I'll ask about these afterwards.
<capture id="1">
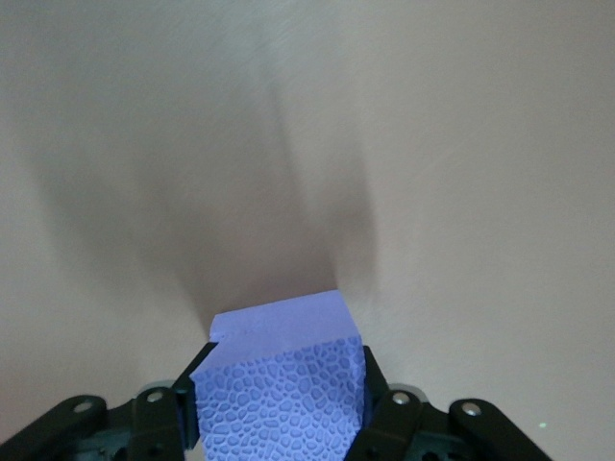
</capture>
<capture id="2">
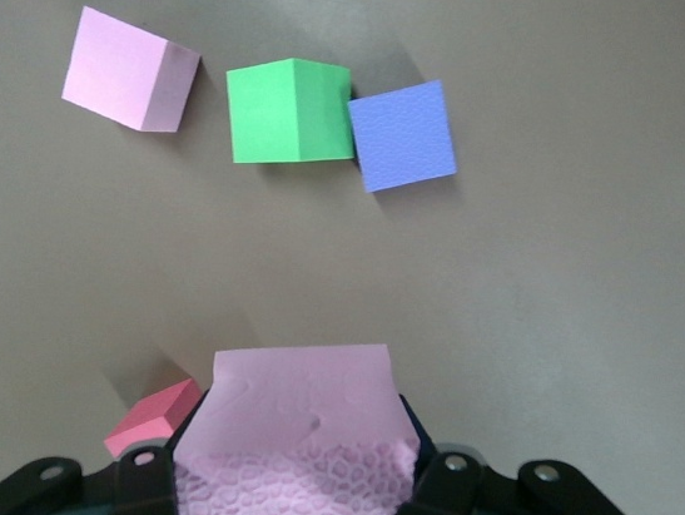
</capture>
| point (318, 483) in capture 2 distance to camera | 5 inches. |
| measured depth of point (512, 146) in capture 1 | 7 inches. |
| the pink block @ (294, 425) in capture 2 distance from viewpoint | 5 inches. |
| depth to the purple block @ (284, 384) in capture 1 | 5 inches. |
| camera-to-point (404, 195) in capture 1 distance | 7 inches. |
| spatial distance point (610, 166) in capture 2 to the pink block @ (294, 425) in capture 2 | 13 inches. |
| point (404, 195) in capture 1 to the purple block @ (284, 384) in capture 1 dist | 4 inches. |
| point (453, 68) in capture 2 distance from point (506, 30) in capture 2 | 2 inches. |
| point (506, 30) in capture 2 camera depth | 14 inches. |
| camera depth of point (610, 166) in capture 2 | 14 inches. |
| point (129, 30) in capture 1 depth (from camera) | 6 inches. |
